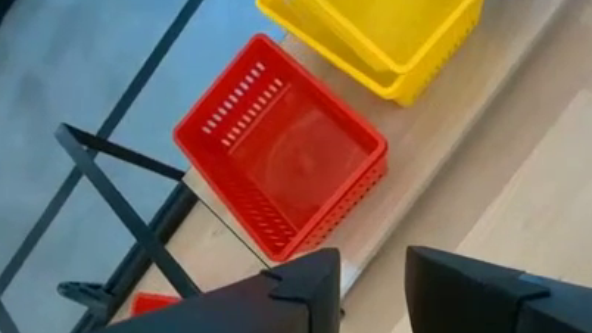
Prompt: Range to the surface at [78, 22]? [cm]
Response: Around 224 cm

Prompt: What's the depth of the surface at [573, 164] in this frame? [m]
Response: Around 0.36 m

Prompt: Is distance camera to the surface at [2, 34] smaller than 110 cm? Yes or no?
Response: No

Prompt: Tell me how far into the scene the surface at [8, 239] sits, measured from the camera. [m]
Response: Around 2.04 m

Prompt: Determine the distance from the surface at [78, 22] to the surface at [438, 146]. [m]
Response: Around 2.26 m

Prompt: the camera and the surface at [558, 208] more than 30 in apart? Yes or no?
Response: No

